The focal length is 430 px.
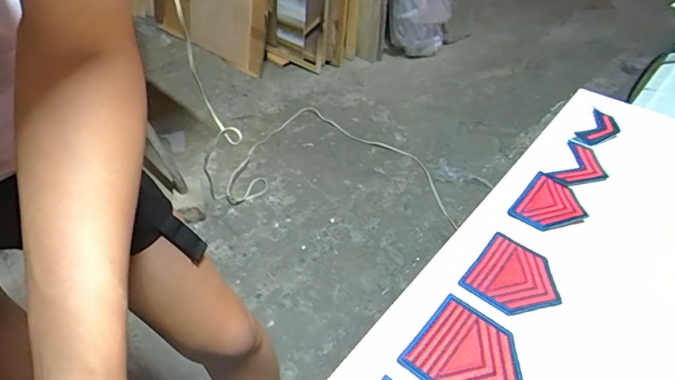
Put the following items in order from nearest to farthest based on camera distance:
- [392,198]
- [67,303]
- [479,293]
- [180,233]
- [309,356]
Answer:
[67,303], [479,293], [180,233], [309,356], [392,198]

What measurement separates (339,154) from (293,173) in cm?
19.1

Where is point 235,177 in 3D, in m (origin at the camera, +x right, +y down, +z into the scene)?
(-0.346, -0.044, 1.464)

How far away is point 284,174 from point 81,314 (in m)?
1.257

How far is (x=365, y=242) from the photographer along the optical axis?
1255 millimetres

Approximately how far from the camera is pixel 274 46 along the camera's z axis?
6.741ft

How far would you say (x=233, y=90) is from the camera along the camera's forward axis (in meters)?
1.853

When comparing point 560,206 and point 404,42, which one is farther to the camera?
point 404,42

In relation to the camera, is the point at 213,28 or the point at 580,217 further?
the point at 213,28

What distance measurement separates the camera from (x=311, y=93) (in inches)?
72.38

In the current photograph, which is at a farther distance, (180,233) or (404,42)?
(404,42)

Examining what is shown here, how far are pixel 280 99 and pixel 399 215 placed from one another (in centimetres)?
81.9

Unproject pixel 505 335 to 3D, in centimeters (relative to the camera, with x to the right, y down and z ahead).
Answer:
(10.9, 9.5, 28.0)

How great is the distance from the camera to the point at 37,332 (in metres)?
0.233

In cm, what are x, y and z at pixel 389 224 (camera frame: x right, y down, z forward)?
(15.8, 10.4, 130.3)

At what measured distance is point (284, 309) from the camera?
1.104 meters

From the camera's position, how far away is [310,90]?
185.6 cm

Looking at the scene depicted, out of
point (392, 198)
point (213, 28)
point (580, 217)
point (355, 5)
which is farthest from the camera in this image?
point (213, 28)

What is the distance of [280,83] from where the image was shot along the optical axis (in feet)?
6.343

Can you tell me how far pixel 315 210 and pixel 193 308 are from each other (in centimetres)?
88.5

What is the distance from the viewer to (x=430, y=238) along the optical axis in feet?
4.127

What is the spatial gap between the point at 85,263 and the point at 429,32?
1.913m

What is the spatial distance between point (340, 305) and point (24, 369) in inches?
29.09
